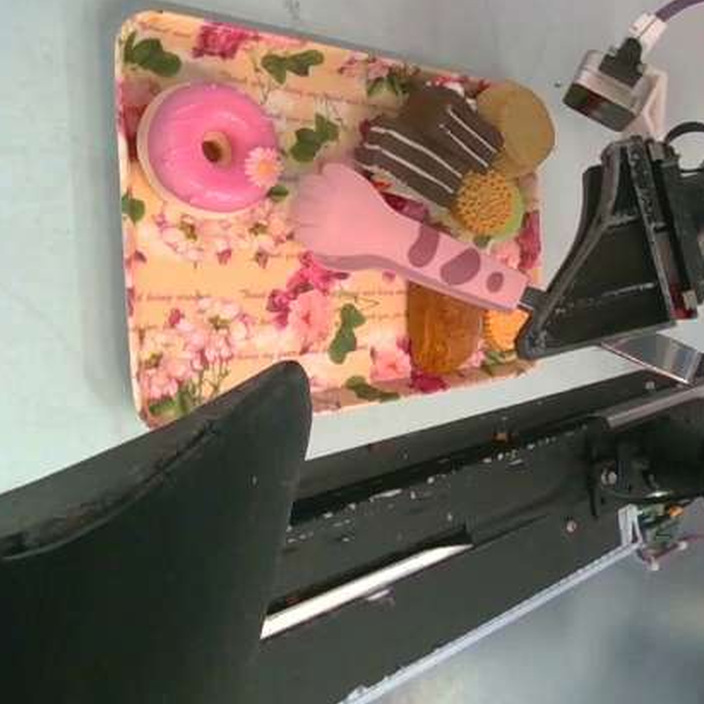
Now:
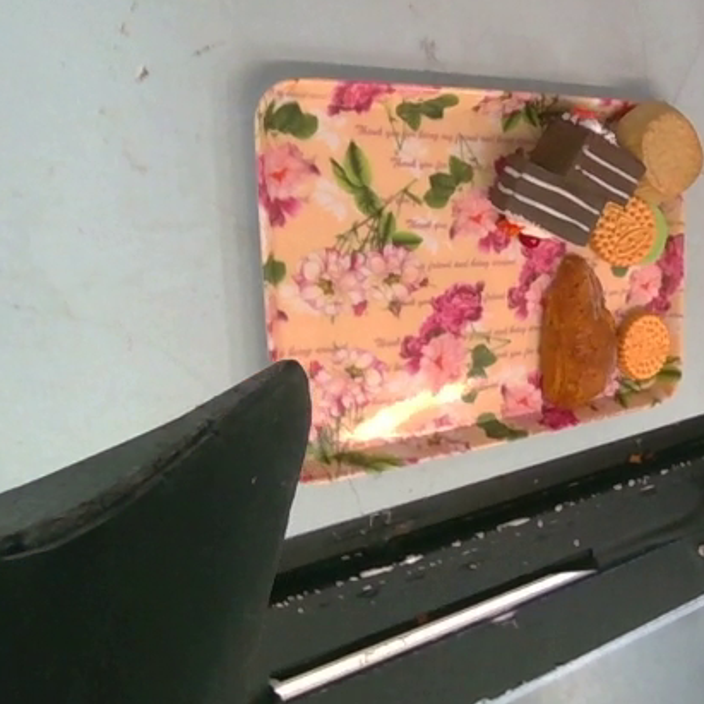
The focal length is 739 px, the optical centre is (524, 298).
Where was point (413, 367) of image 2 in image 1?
[281, 322]
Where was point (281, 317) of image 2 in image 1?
[140, 259]
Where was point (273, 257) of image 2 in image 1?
[131, 194]
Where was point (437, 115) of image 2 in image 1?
[302, 72]
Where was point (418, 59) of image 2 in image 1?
[282, 16]
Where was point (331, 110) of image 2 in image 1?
[194, 52]
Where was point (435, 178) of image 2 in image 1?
[302, 133]
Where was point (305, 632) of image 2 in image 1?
hidden
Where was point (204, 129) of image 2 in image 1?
[56, 53]
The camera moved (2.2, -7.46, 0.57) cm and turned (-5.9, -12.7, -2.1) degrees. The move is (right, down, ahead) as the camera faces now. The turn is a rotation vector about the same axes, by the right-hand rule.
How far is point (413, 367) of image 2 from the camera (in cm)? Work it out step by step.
In image 1: (281, 322)
Lens distortion: small
Corrected for the turn = (281, 322) rotated by (5.9, 12.7, 2.1) degrees = (453, 241)
Parallax in y = 241 − 367 = -126 px
Pixels from centre = 241 − 298 = -57 px
Depth = (focal length × move down − pixels from centre × move ahead) / parallax = (739 × (-7.46) − (-57) × 0.57) / (-126) = (-5512.94 − (-32.49)) / (-126) = -5480.45 / (-126) = 43.5 cm
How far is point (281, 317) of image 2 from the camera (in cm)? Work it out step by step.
In image 1: (140, 259)
Lens distortion: small
Corrected for the turn = (140, 259) rotated by (5.9, 12.7, 2.1) degrees = (329, 178)
Parallax in y = 178 − 317 = -139 px
Pixels from centre = 178 − 298 = -120 px
Depth = (focal length × move down − pixels from centre × move ahead) / parallax = (739 × (-7.46) − (-120) × 0.57) / (-139) = (-5512.94 − (-68.4)) / (-139) = -5444.54 / (-139) = 39.2 cm
